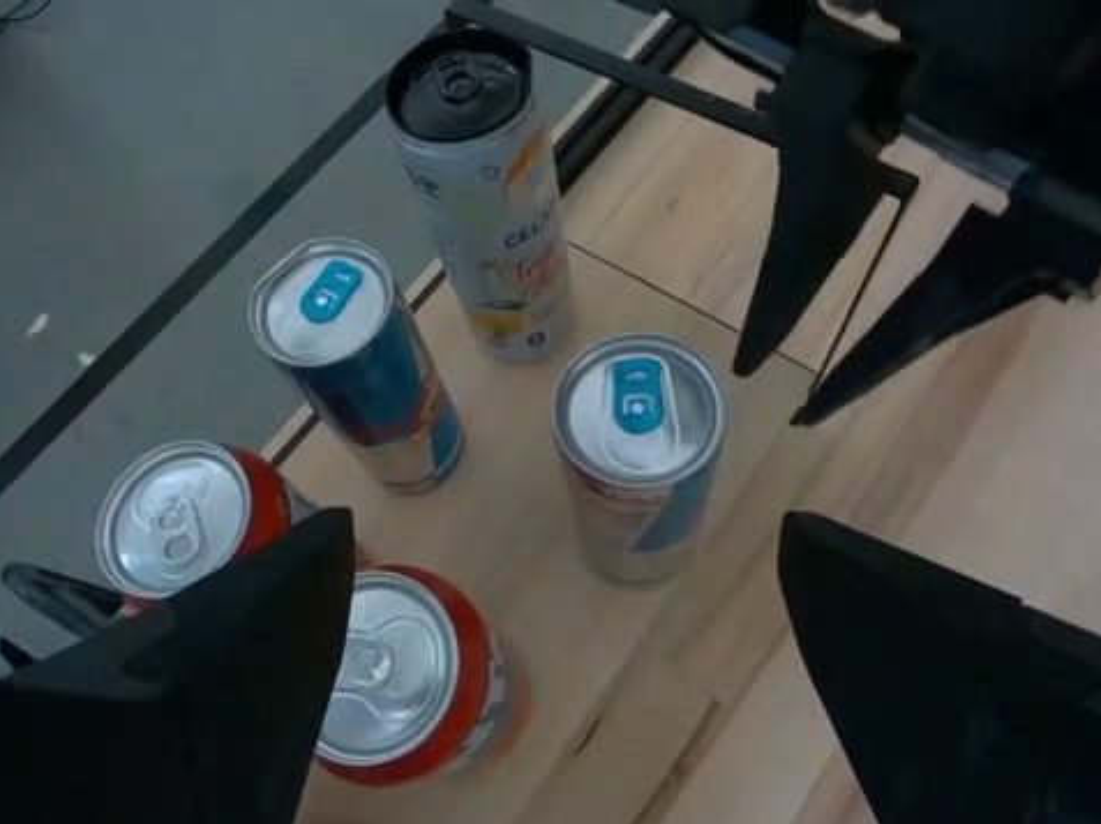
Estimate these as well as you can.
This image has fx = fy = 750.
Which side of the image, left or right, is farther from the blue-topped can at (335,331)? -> right
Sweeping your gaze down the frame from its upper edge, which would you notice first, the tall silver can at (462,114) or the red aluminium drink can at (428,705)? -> the tall silver can
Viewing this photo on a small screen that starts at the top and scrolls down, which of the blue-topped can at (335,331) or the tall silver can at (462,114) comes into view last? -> the blue-topped can
